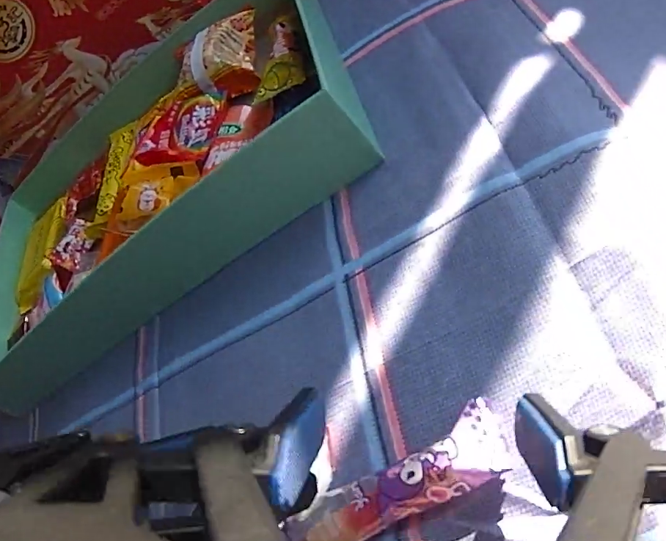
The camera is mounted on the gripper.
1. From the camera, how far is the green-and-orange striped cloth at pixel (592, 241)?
No green-and-orange striped cloth in view, so I can't say.
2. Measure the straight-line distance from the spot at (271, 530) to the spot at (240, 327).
Just about 23.6 centimetres.
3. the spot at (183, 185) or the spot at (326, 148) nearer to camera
The nearer one is the spot at (326, 148).
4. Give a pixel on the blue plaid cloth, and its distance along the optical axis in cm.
(545, 97), 25.2 centimetres
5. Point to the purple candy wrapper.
(405, 497)
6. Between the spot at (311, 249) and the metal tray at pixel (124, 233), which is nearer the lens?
I can't tell, because I don't see any metal tray.
